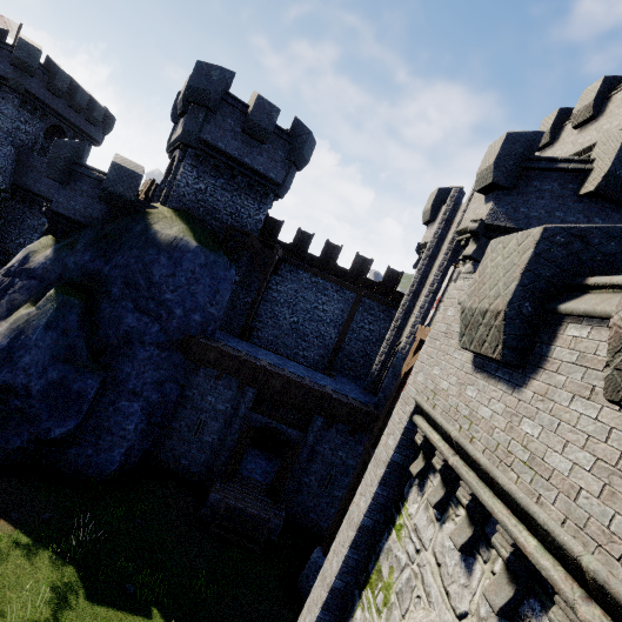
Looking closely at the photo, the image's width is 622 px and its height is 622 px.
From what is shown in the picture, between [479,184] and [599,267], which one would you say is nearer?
[599,267]

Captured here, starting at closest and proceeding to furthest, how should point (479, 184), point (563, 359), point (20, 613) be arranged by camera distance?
point (563, 359), point (20, 613), point (479, 184)

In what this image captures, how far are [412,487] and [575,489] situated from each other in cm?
436

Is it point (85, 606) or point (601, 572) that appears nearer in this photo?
point (601, 572)

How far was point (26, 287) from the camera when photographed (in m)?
14.6

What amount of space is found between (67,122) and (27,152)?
4915 mm

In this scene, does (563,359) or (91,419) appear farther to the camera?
(91,419)

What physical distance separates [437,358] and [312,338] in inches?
602

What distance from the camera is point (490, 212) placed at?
1417 centimetres

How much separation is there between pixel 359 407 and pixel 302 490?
436cm

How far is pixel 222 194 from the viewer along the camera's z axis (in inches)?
769

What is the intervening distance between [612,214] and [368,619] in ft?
42.8

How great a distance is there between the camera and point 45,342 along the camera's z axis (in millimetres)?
12988

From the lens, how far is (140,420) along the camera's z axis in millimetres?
14498

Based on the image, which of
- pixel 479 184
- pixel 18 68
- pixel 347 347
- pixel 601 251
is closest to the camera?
pixel 601 251

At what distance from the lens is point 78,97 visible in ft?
97.7

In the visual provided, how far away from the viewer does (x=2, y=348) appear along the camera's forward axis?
41.6 feet

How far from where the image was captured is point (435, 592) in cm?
547

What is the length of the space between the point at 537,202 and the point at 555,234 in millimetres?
9910

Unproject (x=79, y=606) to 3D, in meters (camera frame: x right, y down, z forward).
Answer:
(-5.77, 7.33, 8.94)

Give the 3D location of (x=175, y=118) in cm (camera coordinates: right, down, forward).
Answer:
(-792, -1120, 2178)

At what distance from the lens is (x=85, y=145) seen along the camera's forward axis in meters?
17.4

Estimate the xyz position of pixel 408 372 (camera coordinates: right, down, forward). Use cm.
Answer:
(309, 197, 1214)
